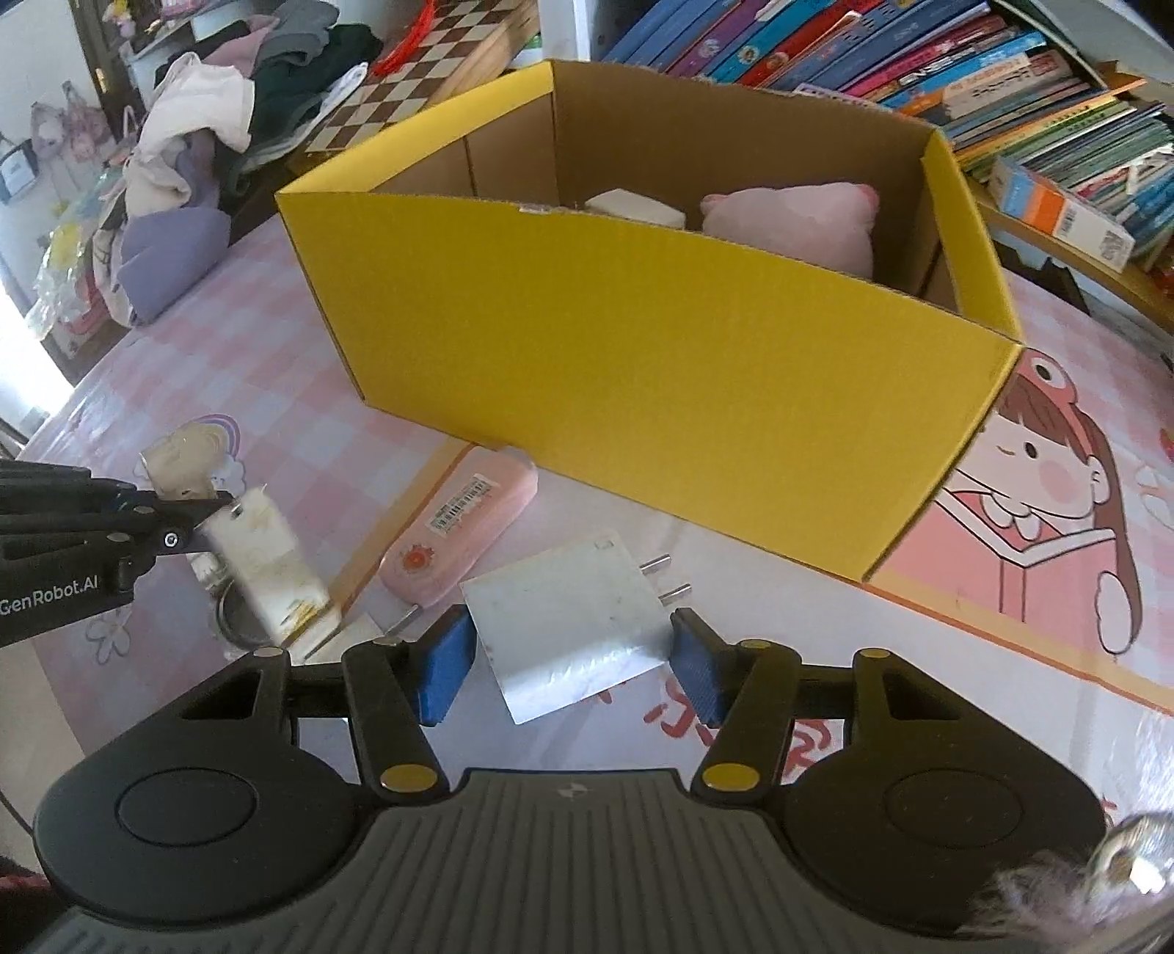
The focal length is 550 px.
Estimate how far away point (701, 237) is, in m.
0.111
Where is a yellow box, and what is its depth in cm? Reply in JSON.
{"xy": [661, 382], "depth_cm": 15.4}
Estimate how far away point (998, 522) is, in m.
0.194
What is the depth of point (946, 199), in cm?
15.9
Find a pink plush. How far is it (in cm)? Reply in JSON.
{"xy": [793, 221], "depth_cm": 21.6}
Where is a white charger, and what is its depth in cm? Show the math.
Pixel: (573, 624)
Edge pixels: (486, 655), (654, 589)
Apparent span = √((654 - 486)² + (655 - 589)²) = 180 px
Actual span ≈ 4.5 cm
Depth = focal length · actual span / apparent span = 550 · 4.5 / 180 = 13.8 cm
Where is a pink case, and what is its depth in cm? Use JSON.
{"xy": [463, 536], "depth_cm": 19.1}
